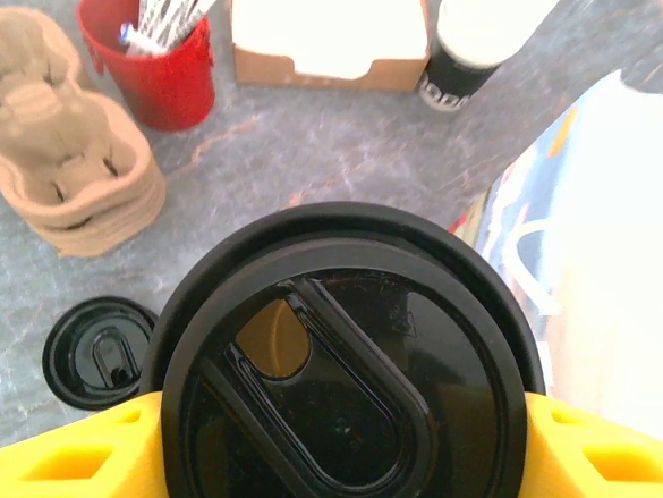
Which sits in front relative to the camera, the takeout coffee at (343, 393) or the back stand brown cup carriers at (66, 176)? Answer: the takeout coffee
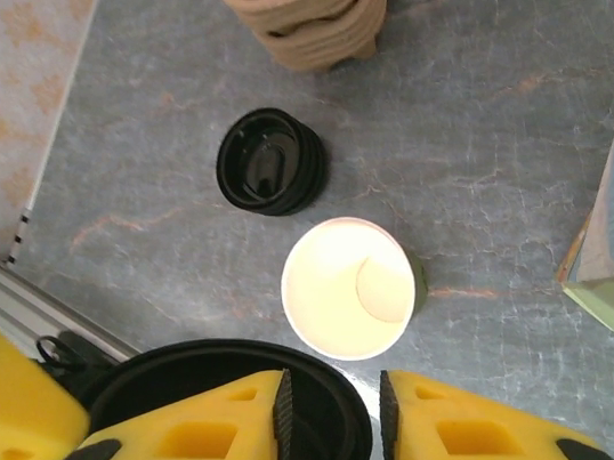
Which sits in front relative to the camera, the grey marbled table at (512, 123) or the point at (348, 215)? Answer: the grey marbled table at (512, 123)
